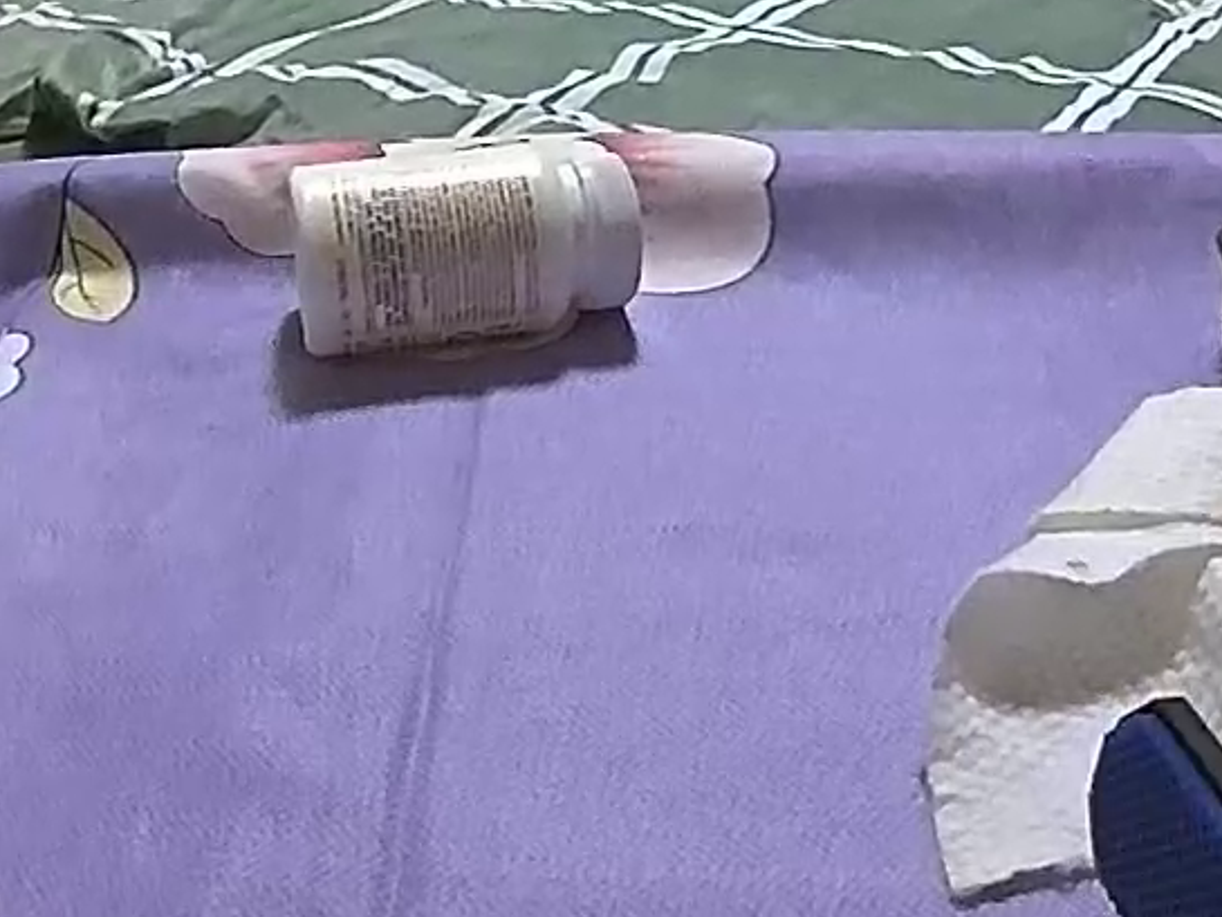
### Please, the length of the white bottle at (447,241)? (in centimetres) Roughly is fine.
around 9 cm

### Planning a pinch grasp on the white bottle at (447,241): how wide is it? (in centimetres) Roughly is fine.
around 5 cm

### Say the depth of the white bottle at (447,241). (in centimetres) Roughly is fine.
around 33 cm

